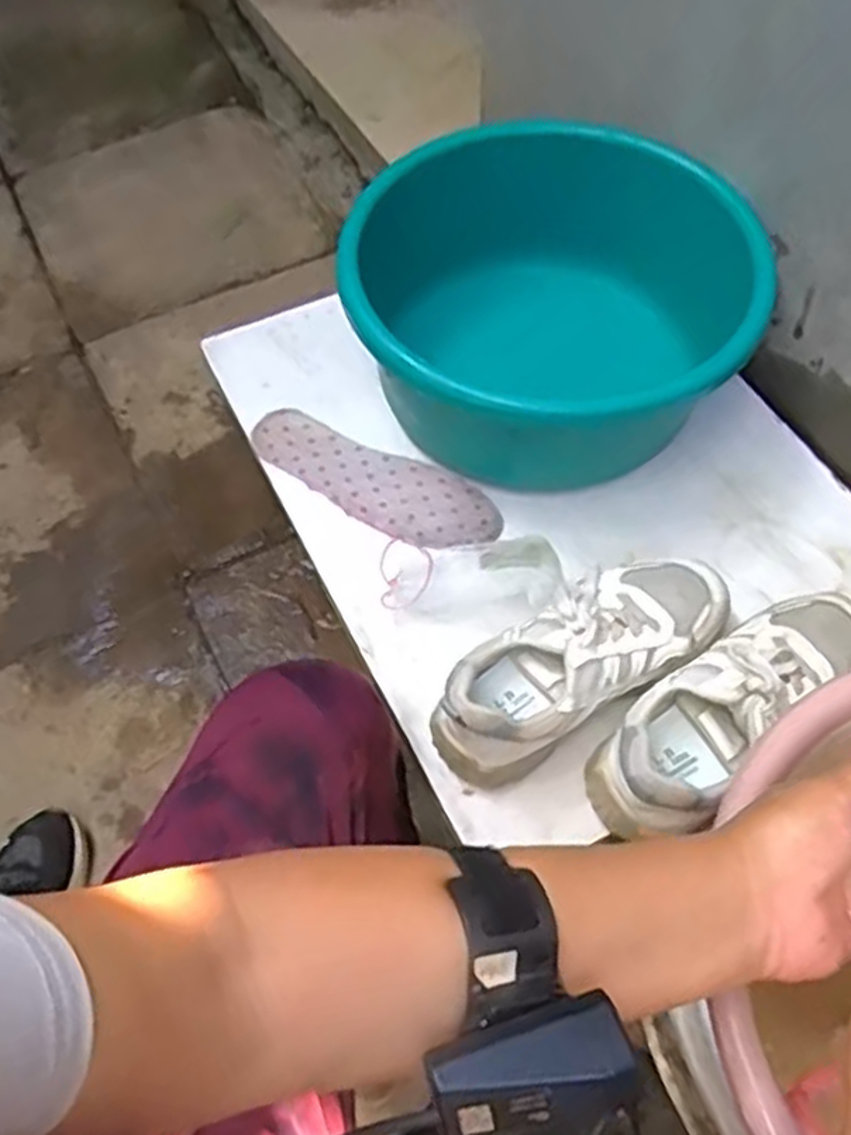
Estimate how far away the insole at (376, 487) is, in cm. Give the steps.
Edge pixels: (250, 436), (499, 537)
Actual size across the view ≈ 24.0 cm
Size in the image = √((499 - 250)² + (537 - 436)²) = 269 px
Focal length ≈ 910 px
Depth = focal length · actual size / size in the image = 910 · 24.0 / 269 = 81.2 cm
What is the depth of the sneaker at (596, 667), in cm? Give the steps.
Edge pixels: (440, 755), (710, 567)
Actual size across the view ≈ 23.9 cm
Size in the image = √((710 - 440)² + (755 - 567)²) = 329 px
Depth = focal length · actual size / size in the image = 910 · 23.9 / 329 = 66.1 cm
